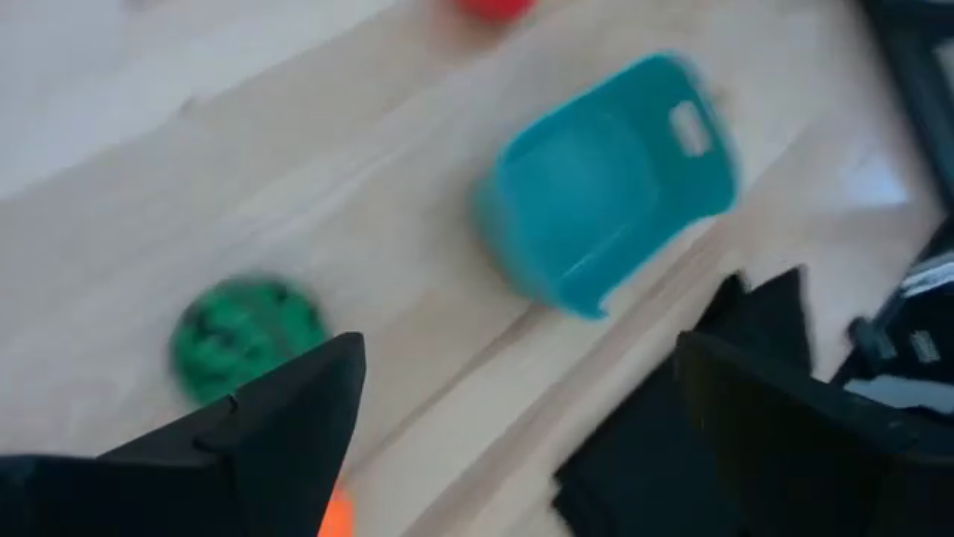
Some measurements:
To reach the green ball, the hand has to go left.
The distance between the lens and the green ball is 18.0 centimeters.
